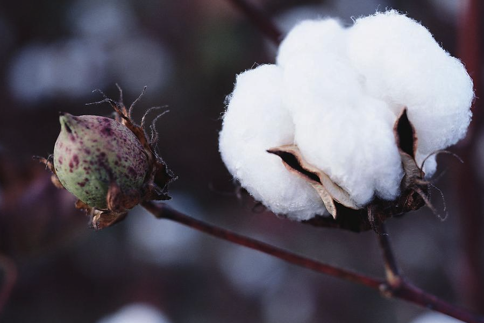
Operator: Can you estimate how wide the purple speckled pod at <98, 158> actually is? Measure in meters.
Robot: It's about 0.032 m across.
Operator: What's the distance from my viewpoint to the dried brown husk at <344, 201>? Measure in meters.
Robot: That's 0.255 m.
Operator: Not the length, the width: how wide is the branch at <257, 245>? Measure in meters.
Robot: My estimate is 0.004 m.
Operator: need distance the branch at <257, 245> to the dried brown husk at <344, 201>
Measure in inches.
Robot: They're about 2.2 in apart.
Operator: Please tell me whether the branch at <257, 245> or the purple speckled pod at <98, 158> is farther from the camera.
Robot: It's the branch.
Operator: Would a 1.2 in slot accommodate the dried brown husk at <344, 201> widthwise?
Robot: No.
